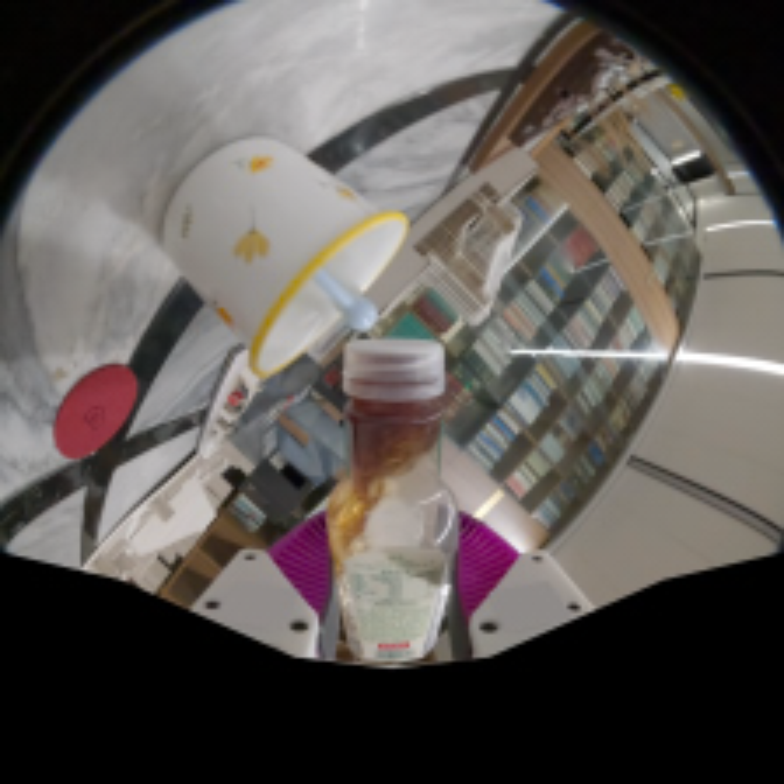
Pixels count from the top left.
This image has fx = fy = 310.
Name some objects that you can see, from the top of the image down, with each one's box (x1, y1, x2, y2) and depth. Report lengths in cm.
white floral cup: [164, 136, 410, 378], 8.7 cm
bookshelf: [374, 178, 665, 532], 224.7 cm

